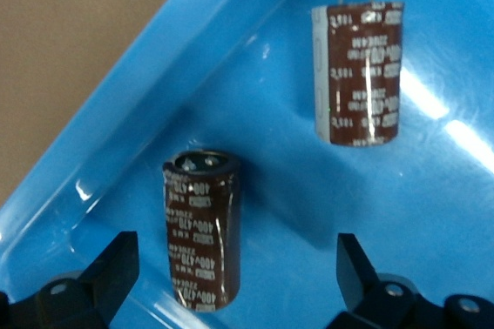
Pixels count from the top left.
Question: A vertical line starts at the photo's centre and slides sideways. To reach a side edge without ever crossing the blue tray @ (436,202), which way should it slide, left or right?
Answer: left

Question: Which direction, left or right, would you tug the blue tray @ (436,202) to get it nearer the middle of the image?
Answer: left

